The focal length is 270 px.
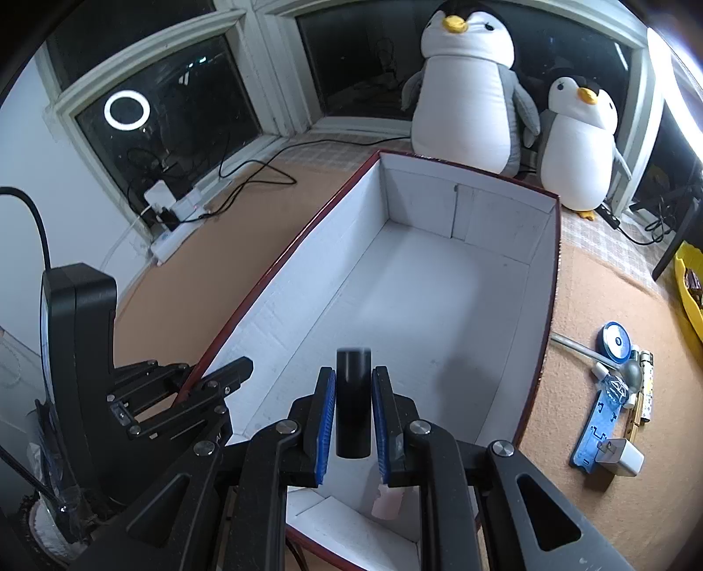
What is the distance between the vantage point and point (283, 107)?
1.626 feet

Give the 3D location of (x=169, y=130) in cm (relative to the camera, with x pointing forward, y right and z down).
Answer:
(35.7, -35.9, -34.4)

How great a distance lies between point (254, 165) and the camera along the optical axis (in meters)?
0.503

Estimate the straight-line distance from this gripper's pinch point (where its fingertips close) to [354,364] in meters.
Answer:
0.020

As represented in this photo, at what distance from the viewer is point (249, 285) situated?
31.9 cm

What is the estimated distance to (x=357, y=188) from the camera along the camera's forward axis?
0.779ft

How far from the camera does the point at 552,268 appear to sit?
0.503 feet

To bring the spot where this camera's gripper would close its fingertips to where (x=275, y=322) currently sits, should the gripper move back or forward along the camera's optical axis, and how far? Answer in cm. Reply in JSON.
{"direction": "forward", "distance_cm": 8.0}

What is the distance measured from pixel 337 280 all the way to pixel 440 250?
12.2 centimetres

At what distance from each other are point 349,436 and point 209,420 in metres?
0.075

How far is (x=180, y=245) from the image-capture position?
0.403 metres

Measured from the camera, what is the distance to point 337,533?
119mm

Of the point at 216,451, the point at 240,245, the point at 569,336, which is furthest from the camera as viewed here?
the point at 240,245

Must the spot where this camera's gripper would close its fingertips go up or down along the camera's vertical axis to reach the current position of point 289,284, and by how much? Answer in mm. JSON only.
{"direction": "up", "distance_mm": 53}

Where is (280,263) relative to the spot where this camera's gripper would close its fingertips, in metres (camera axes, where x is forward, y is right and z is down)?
(0.061, -0.053, -0.067)

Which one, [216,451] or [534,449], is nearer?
[216,451]

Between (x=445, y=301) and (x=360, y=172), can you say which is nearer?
(x=360, y=172)

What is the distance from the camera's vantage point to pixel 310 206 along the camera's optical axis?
0.379 metres

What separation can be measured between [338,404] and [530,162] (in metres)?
0.491

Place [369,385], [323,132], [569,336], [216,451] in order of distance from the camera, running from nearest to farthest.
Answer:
[216,451] < [369,385] < [569,336] < [323,132]

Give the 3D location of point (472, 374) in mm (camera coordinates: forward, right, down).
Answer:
(218, 105, 61)

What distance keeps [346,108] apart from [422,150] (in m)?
0.303

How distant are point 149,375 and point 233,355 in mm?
66

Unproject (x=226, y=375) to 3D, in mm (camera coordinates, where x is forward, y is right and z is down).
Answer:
(165, -86, 47)

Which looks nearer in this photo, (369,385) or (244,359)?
(369,385)

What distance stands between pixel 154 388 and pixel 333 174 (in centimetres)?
40.5

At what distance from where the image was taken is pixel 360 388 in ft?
0.361
